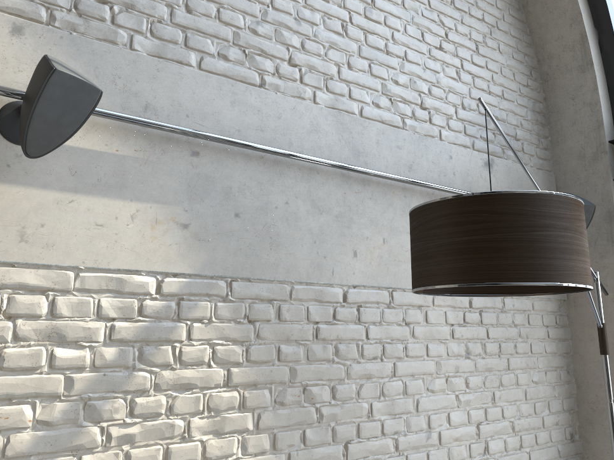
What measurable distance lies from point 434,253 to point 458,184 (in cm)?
132

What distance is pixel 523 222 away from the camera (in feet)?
5.25

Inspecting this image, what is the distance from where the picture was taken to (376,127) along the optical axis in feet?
8.67

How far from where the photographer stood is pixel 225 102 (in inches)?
85.5

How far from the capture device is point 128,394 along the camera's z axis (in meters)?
1.82

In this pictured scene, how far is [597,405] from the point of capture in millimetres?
3186

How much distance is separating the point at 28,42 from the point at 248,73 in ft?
2.67

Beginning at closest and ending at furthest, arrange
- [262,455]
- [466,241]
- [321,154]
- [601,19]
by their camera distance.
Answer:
[466,241] < [262,455] < [321,154] < [601,19]

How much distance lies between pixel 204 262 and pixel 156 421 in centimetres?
54

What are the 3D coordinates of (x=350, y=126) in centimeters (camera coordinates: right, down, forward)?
(20, -47, 254)

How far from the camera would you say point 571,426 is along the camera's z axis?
3.22 meters

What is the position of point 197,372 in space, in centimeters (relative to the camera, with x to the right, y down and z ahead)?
(-38, 49, 196)

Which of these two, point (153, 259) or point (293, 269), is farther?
point (293, 269)

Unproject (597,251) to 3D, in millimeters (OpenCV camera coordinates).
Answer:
(1688, 126, 3257)

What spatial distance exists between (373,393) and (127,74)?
160 cm

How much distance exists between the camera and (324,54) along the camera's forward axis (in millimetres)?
2521

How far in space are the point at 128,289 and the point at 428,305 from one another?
143 centimetres

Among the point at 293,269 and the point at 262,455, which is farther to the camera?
the point at 293,269

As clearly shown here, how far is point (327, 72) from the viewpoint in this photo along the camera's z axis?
2.51m

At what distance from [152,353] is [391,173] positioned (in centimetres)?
138

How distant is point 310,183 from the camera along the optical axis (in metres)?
2.36

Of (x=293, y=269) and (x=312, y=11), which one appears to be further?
(x=312, y=11)

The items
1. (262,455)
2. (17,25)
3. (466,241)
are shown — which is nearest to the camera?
(466,241)
